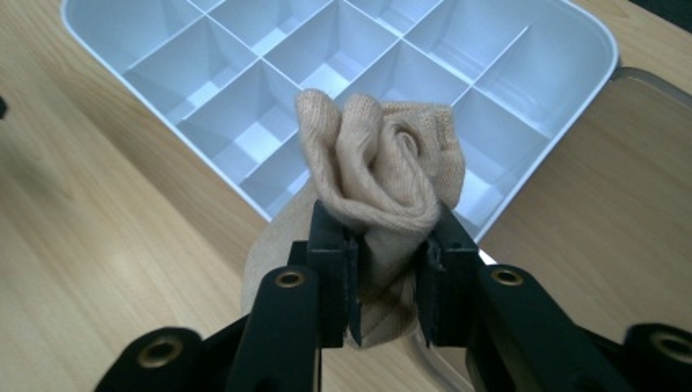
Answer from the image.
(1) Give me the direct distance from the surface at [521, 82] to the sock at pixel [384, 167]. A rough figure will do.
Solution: 26 cm
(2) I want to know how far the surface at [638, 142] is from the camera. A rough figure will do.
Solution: 28 cm
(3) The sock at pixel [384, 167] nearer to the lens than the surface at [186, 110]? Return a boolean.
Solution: true
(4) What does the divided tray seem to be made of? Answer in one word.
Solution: Plastic
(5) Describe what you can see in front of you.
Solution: A bundled tan knitted item, which looks like a sock, is held between the black jaws of your gripper. Behind it, a pale tray divided into many compartments sits on a surface with a light wood look. The compartments in view appear to be empty.
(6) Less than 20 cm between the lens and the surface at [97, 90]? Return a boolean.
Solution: false
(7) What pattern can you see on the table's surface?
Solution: It has a streaky wood-grain pattern.
